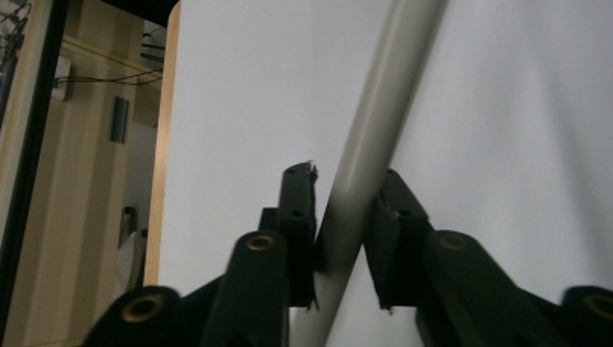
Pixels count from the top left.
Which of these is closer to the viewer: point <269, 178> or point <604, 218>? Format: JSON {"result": "point <604, 218>"}
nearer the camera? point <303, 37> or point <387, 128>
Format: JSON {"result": "point <387, 128>"}
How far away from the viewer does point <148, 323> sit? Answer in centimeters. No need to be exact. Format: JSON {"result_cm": 6}
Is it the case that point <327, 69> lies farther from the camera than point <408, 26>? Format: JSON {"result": true}
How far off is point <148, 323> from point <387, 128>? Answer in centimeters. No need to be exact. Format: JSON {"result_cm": 7}
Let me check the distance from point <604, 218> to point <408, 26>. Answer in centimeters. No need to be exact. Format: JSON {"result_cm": 15}
